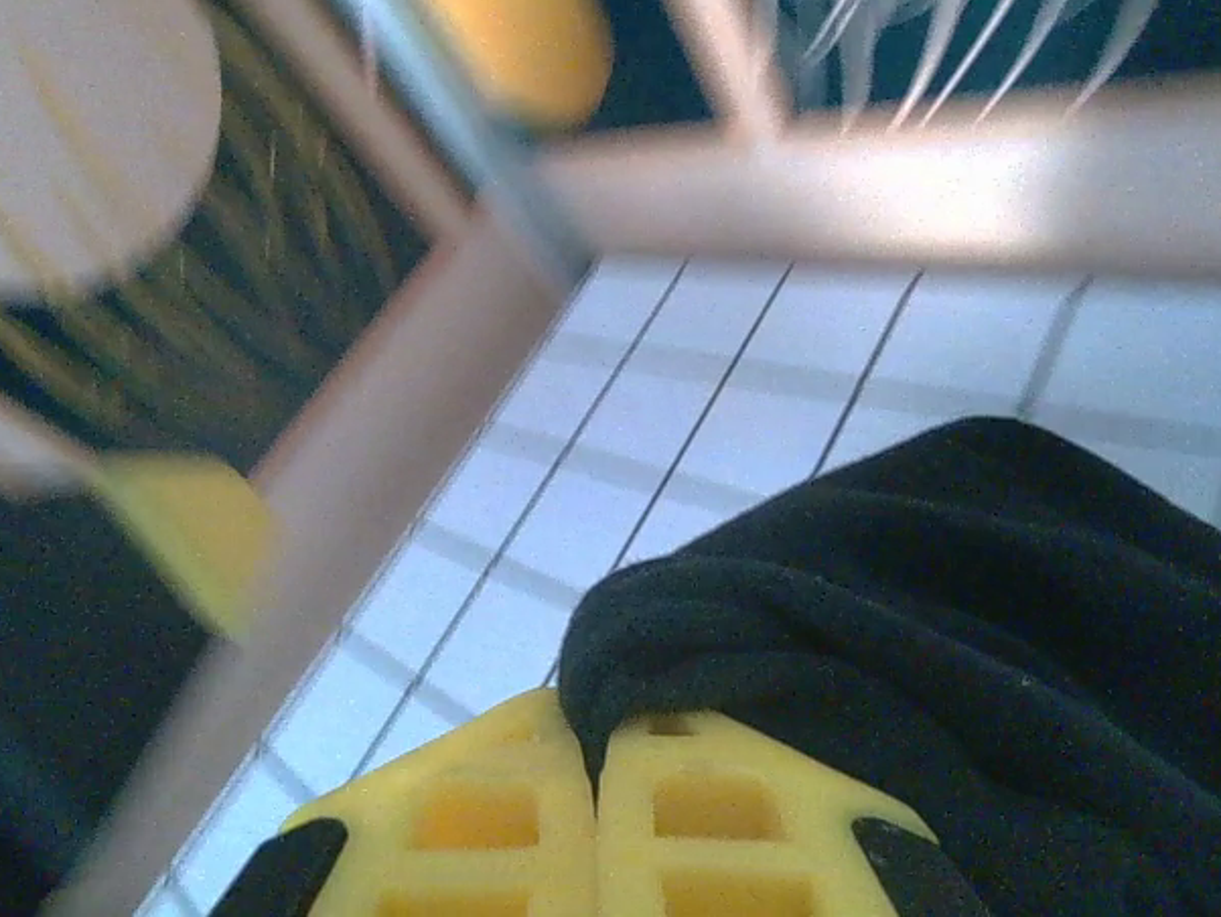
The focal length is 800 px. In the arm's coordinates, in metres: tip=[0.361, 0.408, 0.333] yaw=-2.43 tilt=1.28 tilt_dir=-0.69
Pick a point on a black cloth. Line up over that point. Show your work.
Black cloth: pixel (1061, 723)
Spot straight below the gripper: below the picture
Gap right in the picture ≈ 0.048 m
Gap up in the picture ≈ -0.003 m
Picture right, in the arm's axes = (cos(yaw), sin(yaw)) = (cos(-2.43), sin(-2.43)) = (-0.757, -0.653)
Picture up, in the arm's axes = (-sin(yaw), cos(yaw)) = (0.653, -0.757)
Move = gap right · picture right + gap up · picture up = 0.048 · (-0.757, -0.653) + (-0.003) · (0.653, -0.757) = (-0.038, -0.029) m
Target = tip + move = (0.361, 0.408) + (-0.038, -0.029) = (0.323, 0.379) m
Distance to move = √((-0.038)² + (-0.029)²) = 0.048 m
Lined up before moving (within 0.02 m)? 0.048 ≥ 0.02, so no
